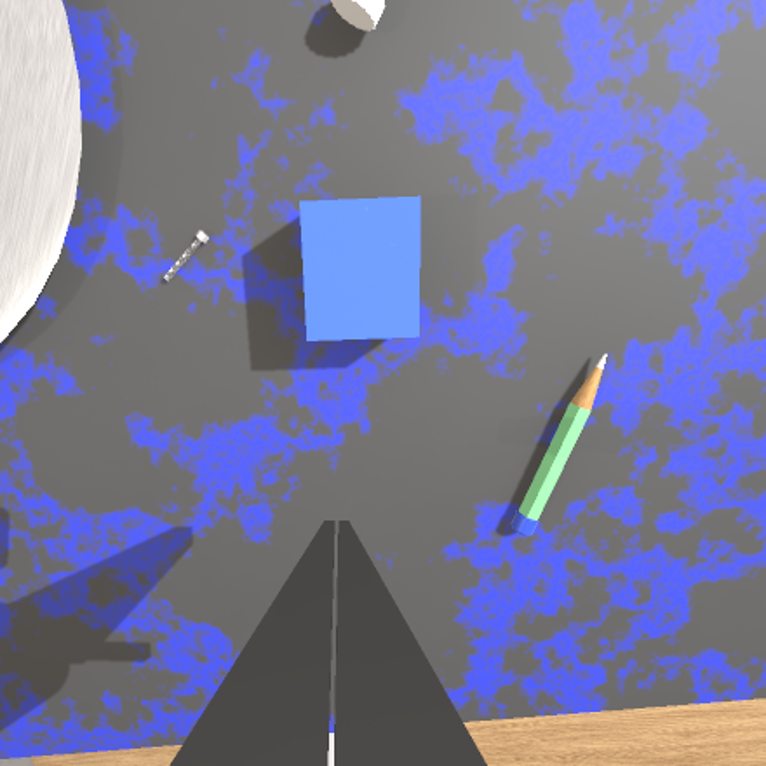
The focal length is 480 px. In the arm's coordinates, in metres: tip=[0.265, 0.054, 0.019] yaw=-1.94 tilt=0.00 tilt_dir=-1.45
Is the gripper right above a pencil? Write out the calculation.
Pencil: at (557, 453)
Spot straight below the gripper: (338, 431)
Error right in the image ≈ 0.104 m
Error up in the image ≈ -0.006 m
Image right, in the arm's axes = (cos(yaw), sin(yaw)) = (cos(-1.94), sin(-1.94)) = (-0.361, -0.933)
Image up, in the arm's axes = (-sin(yaw), cos(yaw)) = (0.933, -0.361)
Move = error right · image right + error up · image up = 0.104 · (-0.361, -0.933) + (-0.006) · (0.933, -0.361) = (-0.043, -0.095) m
Target = tip + move = (0.265, 0.054) + (-0.043, -0.095) = (0.222, -0.041) m
Distance to move = √((-0.043)² + (-0.095)²) = 0.104 m
Lined up (within 0.02 m)? 0.104 ≥ 0.02, so no
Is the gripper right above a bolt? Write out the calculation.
Bolt: at (187, 255)
Spot straight below the gripper: (338, 431)
Error right in the image ≈ -0.069 m
Error up in the image ≈ 0.083 m
Image right, in the arm's axes = (cos(yaw), sin(yaw)) = (cos(-1.94), sin(-1.94)) = (-0.361, -0.933)
Image up, in the arm's axes = (-sin(yaw), cos(yaw)) = (0.933, -0.361)
Move = error right · image right + error up · image up = -0.069 · (-0.361, -0.933) + 0.083 · (0.933, -0.361) = (0.102, 0.034) m
Target = tip + move = (0.265, 0.054) + (0.102, 0.034) = (0.367, 0.088) m
Distance to move = √(0.102² + 0.034²) = 0.108 m
Lined up (within 0.02 m)? 0.108 ≥ 0.02, so no
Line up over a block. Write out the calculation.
Block: at (361, 268)
Spot straight below the gripper: (338, 431)
Error right in the image ≈ 0.008 m
Error up in the image ≈ 0.078 m
Image right, in the arm's axes = (cos(yaw), sin(yaw)) = (cos(-1.94), sin(-1.94)) = (-0.361, -0.933)
Image up, in the arm's axes = (-sin(yaw), cos(yaw)) = (0.933, -0.361)
Move = error right · image right + error up · image up = 0.008 · (-0.361, -0.933) + 0.078 · (0.933, -0.361) = (0.070, -0.036) m
Target = tip + move = (0.265, 0.054) + (0.070, -0.036) = (0.335, 0.018) m
Distance to move = √(0.070² + (-0.036)²) = 0.079 m
Already lined up (within 0.02 m)? 0.079 ≥ 0.02, so no
